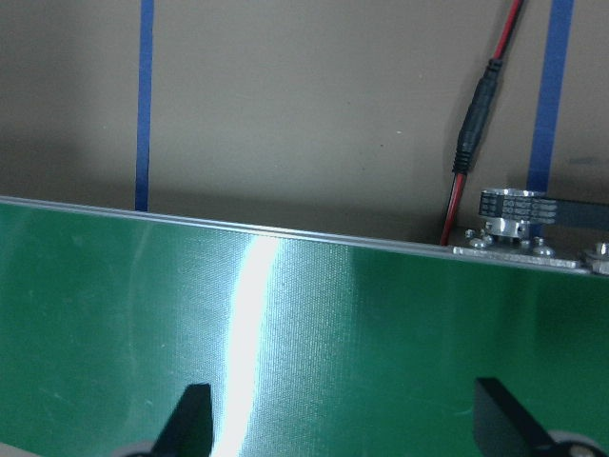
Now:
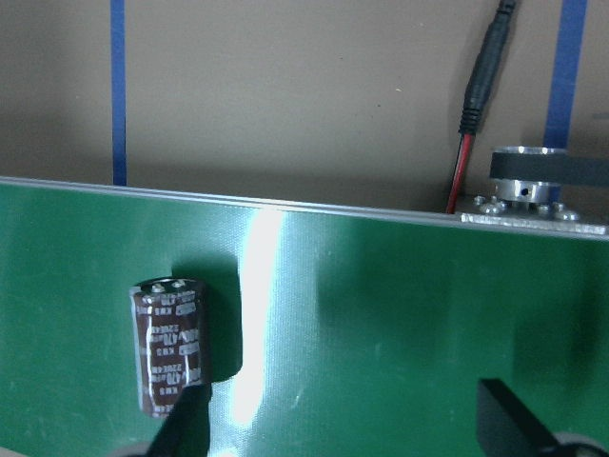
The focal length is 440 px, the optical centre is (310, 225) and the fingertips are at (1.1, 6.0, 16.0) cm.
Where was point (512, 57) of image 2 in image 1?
[499, 108]
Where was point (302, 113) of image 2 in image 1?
[311, 150]
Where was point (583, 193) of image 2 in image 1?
[561, 229]
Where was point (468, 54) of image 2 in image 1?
[461, 104]
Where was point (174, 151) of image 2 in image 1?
[192, 180]
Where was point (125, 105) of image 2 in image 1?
[149, 135]
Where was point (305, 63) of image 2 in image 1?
[316, 105]
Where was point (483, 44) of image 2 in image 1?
[474, 96]
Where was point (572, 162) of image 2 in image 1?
[551, 204]
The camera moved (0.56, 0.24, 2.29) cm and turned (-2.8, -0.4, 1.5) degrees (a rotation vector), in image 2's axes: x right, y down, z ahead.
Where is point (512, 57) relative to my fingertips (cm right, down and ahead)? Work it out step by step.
Match in image 1: (499, 108)
Lens distortion: small
With the camera's turn undone = (499, 108) rotated by (2.8, 0.4, -1.5) degrees = (502, 79)
Shift in y = 79 − 57 = 22 px
Pixels from centre = 79 − 225 = -146 px
Depth = (focal length × move down − pixels from centre × move ahead) / shift = (440 × 0.24 − (-146) × 2.29) / 22 = (105.6 − (-334.34)) / 22 = 439.94 / 22 = 20.0 cm
Right of the camera = (x − centre x) × depth / focal length = (512 − 310) × 20.0 / 440 = 9.2 cm
Down from the camera = (y − centre y) × depth / focal length = (57 − 225) × 20.0 / 440 = -7.6 cm
Offset = (right, down, depth) − fingertips = (9.2, -7.6, 20.0) − (1.1, 6.0, 16.0) = (8.1, -13.6, 4.0) cm
Between the fingers? no
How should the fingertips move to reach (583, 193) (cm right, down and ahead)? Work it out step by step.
Match in image 1: (561, 229)
Lens distortion: small
With the camera's turn undone = (561, 229) rotated by (2.8, 0.4, -1.5) degrees = (565, 201)
Shift in x = 565 − 583 = -18 px
Pixels from centre = 565 − 310 = 255 px
Depth = (focal length × move right − pixels from centre × move ahead) / shift = (440 × 0.56 − 255 × 2.29) / (-18) = (246.4 − 583.95) / (-18) = -337.55 / (-18) = 18.8 cm
Right of the camera = (x − centre x) × depth / focal length = (583 − 310) × 18.8 / 440 = 11.7 cm
Down from the camera = (y − centre y) × depth / focal length = (193 − 225) × 18.8 / 440 = -1.4 cm
Offset = (right, down, depth) − fingertips = (11.7, -1.4, 18.8) − (1.1, 6.0, 16.0) = (10.6, -7.4, 2.8) cm
Between the fingers? no
